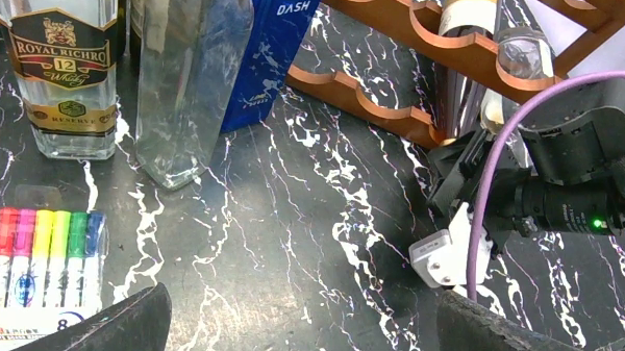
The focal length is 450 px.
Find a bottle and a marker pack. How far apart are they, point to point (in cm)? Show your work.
Bottle: pixel (197, 17), depth ~ 25.5 cm
Marker pack: pixel (22, 289), depth ~ 32.9 cm
Difference across the image ~ 22.0 cm
Depth difference = 32.9 - 25.5 = 7.4 cm
Total distance = sqrt(difference across the image**2 + depth difference**2) = sqrt(22.0**2 + 7.4**2) = 23.2 cm
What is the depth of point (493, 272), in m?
0.52
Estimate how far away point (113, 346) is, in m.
0.11
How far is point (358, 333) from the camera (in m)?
0.43
